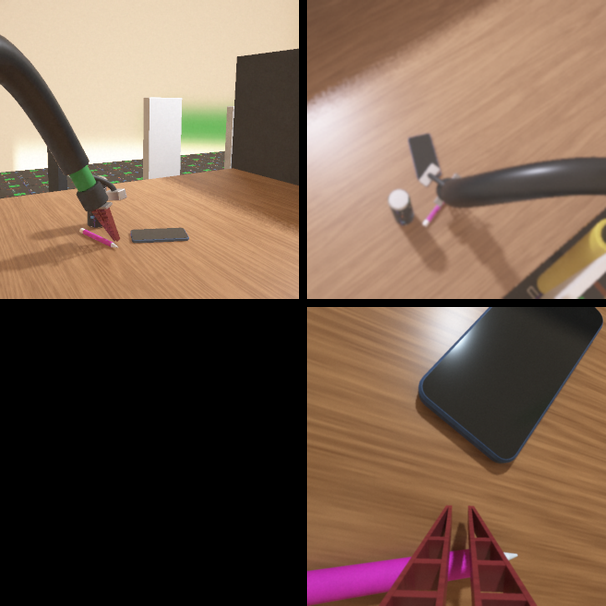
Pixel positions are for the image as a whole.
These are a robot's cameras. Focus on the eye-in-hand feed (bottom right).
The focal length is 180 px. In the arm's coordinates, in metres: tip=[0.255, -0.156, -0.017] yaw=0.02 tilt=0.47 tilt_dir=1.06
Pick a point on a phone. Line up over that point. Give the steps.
Phone: pixel (508, 374)
Where the gripper would land: (456, 512)
Gap right in the image ~ 0.029 m
Gap up in the image ~ 0.081 m
Image right, in the arm's axes = (cos(yaw), sin(yaw)) = (cos(0.02), sin(0.02)) = (1.000, 0.020)
Image up, in the arm's axes = (-sin(yaw), cos(yaw)) = (-0.020, 1.000)
Move = gap right * image right + gap up * image up = 0.029 * (1.000, 0.020) + 0.081 * (-0.020, 1.000) = (0.027, 0.082) m
Target = tip + move = (0.255, -0.156) + (0.027, 0.082) = (0.282, -0.074) m
Distance to move = sqrt(0.027**2 + 0.082**2) = 0.086 m
Lined up before moving (within 0.02 m)? 0.086 >= 0.02, so no
